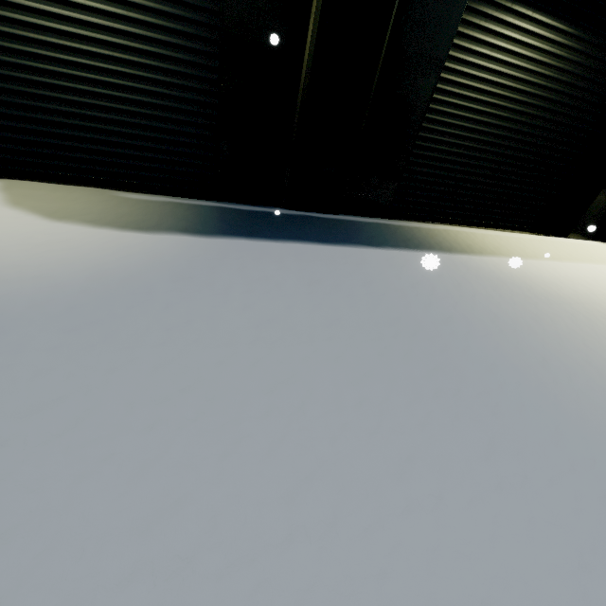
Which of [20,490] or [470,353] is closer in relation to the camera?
[20,490]

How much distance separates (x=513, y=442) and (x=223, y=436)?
75.1 inches

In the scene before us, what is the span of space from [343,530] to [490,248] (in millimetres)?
5339

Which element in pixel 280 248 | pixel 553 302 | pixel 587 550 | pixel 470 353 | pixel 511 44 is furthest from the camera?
pixel 511 44

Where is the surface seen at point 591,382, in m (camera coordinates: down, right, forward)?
(0.72, 2.63, 2.76)

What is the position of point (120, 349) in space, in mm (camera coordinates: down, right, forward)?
(313, -1217, 2023)

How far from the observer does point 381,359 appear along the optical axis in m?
2.46

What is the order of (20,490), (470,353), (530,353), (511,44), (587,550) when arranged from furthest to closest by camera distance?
(511,44) > (530,353) > (470,353) > (587,550) > (20,490)

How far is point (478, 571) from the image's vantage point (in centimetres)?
141

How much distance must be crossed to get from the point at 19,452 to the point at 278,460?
1246 mm

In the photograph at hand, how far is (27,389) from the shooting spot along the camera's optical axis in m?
1.70

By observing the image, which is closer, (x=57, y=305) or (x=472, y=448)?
(x=472, y=448)

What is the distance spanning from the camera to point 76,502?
133 centimetres

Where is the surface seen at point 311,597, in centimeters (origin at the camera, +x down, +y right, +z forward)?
(120, 4, 123)

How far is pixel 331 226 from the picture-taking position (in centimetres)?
462

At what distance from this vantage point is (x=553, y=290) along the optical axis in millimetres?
4312

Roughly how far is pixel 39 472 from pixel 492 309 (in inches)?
160

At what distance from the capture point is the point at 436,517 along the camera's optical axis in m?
1.57

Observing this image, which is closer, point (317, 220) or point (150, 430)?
point (150, 430)

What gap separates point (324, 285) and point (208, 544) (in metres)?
2.36

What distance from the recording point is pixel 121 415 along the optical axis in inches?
65.9

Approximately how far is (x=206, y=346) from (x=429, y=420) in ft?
5.37

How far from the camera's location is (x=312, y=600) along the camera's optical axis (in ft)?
4.01
